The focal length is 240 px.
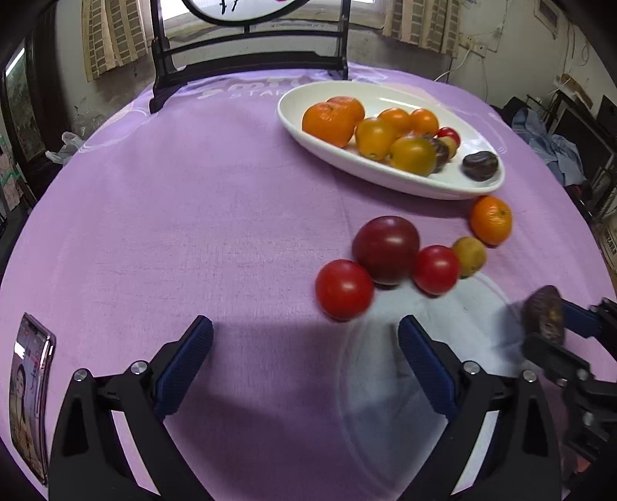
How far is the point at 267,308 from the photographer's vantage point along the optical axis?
0.13 m

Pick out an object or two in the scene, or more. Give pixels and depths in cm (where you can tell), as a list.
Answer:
- white oval plate (385, 173): 14.2 cm
- orange (490, 220): 14.5 cm
- small yellow fruit (470, 255): 12.7 cm
- dark red tomato (385, 248): 11.6 cm
- phone (28, 389)

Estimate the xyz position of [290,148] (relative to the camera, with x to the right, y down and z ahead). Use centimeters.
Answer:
(-1.4, -10.1, 21.1)

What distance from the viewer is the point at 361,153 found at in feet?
0.62

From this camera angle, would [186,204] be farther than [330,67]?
No

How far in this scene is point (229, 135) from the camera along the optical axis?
0.23m

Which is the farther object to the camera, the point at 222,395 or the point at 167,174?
the point at 167,174

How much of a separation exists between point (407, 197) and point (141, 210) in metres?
0.23

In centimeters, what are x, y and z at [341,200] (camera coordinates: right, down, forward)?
(2.7, -4.0, 17.3)

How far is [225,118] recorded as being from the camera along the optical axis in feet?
0.82

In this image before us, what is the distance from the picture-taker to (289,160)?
200mm

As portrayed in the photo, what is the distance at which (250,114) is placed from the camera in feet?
0.83

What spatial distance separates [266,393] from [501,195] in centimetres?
29.9

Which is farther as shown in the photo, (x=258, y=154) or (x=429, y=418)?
(x=258, y=154)

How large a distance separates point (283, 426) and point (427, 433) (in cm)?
7.7

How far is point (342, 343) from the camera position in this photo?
0.387 feet

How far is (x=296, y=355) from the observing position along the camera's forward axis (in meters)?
0.11

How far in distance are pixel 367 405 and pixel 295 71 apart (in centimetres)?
51.6
